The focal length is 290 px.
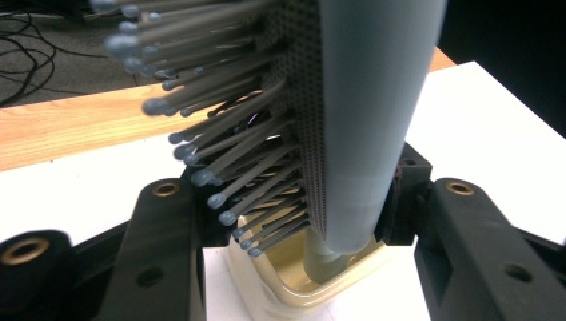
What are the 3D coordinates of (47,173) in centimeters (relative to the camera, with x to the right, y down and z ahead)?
(-20.6, 1.1, 25.1)

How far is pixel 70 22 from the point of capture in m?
1.412

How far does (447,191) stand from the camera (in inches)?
3.06

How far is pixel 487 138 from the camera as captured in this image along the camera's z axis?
0.384 metres

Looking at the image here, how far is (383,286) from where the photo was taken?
0.247 metres

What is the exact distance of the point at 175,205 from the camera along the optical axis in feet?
0.241

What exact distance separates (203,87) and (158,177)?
23.2cm

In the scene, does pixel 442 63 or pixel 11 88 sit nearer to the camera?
pixel 442 63

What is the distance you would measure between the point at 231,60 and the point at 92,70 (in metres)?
1.494

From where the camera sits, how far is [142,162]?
0.899ft

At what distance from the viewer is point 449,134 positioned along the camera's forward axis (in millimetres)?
375

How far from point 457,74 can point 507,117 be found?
0.319 feet

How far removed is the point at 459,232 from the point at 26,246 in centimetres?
9.3

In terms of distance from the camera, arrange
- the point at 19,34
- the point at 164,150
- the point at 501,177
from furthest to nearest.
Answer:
the point at 19,34 → the point at 501,177 → the point at 164,150

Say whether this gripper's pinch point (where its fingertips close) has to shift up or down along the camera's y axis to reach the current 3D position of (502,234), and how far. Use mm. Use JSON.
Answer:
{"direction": "down", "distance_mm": 21}

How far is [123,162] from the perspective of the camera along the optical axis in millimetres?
271

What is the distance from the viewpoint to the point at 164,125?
12.85 inches

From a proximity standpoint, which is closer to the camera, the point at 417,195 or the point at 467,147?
the point at 417,195

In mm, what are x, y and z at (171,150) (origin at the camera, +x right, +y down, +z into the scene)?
(-111, -10, 287)

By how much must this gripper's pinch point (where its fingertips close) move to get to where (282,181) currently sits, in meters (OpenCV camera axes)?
(-0.005, 0.010, -0.026)

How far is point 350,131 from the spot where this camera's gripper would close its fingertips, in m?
0.051

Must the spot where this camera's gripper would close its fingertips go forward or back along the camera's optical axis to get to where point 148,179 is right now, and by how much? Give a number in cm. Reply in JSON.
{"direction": "forward", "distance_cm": 15.8}

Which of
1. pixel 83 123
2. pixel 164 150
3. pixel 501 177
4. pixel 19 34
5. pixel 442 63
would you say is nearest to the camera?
pixel 164 150

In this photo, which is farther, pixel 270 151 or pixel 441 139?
pixel 441 139

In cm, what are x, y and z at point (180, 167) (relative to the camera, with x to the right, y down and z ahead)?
(-9.8, 0.7, 27.8)

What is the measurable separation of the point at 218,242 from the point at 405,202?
0.186 feet

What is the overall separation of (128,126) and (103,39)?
1385 millimetres
